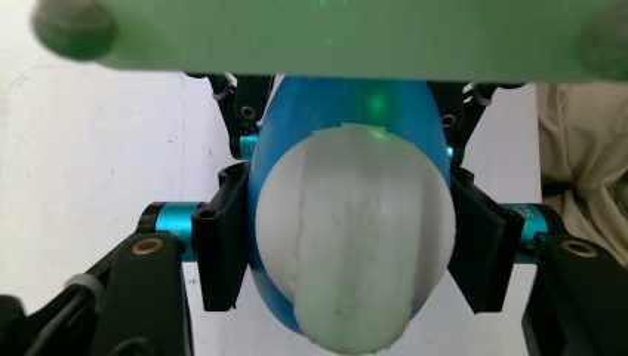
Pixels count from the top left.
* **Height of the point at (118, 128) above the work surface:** 0.00 m
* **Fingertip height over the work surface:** 0.16 m
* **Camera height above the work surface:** 0.27 m
